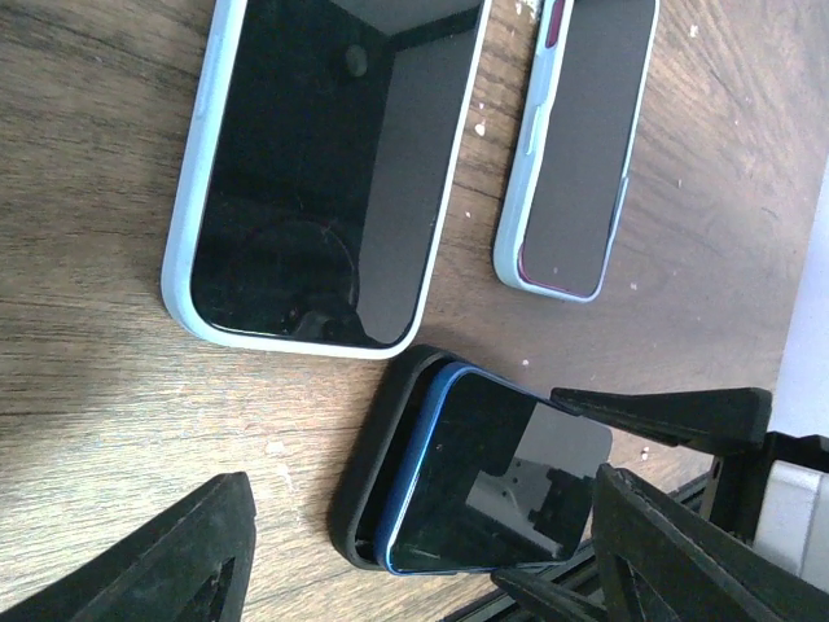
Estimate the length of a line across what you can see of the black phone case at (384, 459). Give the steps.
True span ~ 7.1 cm
Endpoints: (346, 558), (430, 346)
Span in the image = sqrt((430 - 346)**2 + (558 - 346)**2) = 228 px
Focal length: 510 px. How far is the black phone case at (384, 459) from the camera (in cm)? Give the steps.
Depth = focal length * true span / span in the image = 510 * 7.1 / 228 = 15.9 cm
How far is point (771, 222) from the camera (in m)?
0.481
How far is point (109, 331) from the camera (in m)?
0.111
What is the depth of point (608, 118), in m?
0.219
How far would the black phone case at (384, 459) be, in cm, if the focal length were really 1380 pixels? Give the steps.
Depth = focal length * true span / span in the image = 1380 * 7.1 / 228 = 43.0 cm
